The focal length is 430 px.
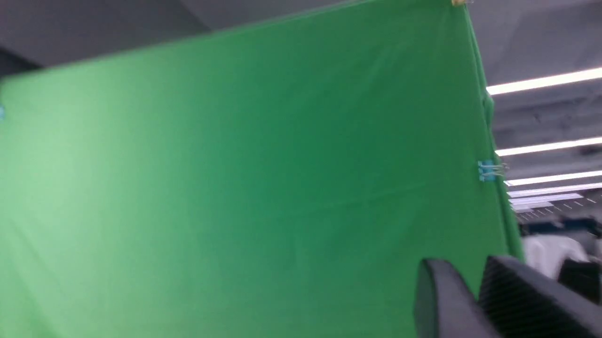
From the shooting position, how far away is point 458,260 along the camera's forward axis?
0.363m

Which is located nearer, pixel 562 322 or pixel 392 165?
pixel 562 322

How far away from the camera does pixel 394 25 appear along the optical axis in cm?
40.0

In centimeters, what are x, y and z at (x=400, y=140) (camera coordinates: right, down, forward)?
(9.2, -3.0, 39.6)

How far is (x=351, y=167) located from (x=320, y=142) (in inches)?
1.66

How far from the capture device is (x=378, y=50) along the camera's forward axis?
15.96 inches

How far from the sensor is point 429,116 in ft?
1.280

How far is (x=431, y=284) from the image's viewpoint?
10.3cm

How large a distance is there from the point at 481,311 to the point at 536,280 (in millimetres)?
23

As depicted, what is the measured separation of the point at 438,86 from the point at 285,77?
154mm

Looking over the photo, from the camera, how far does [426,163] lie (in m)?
0.385

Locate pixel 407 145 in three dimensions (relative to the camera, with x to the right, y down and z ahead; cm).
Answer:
(9.8, -2.5, 39.3)

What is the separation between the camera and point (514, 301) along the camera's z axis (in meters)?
0.104

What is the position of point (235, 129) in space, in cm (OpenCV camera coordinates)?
(-7.1, -4.7, 46.3)

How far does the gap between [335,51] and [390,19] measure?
0.062 metres

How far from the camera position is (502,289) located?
109 mm

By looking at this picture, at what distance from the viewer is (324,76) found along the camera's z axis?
431 mm

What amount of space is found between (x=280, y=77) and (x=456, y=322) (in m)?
0.390

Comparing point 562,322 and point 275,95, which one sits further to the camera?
point 275,95

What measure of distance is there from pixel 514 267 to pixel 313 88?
0.347 metres
